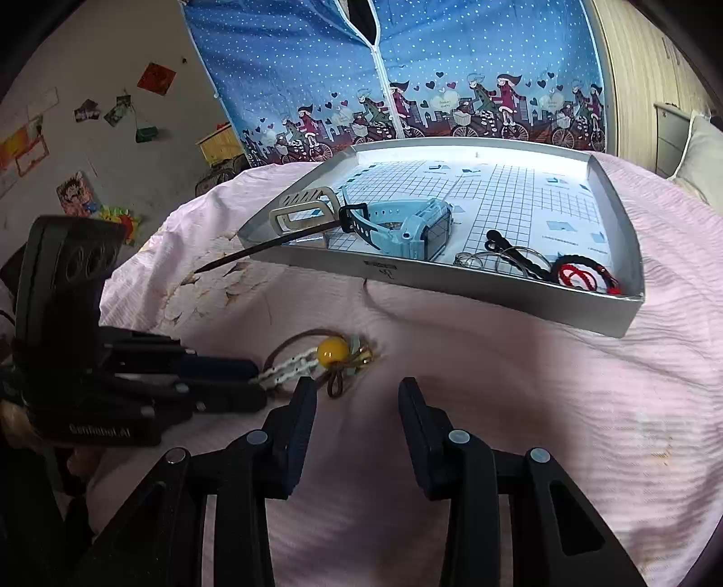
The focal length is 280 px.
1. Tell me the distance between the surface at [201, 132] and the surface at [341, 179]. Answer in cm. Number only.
246.5
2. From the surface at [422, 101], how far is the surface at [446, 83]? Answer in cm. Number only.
10.6
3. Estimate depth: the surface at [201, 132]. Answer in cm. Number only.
180.9
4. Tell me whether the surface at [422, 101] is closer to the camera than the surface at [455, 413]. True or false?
false
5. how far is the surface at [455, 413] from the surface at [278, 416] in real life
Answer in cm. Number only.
7.8
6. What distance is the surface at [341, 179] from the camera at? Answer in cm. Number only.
35.9
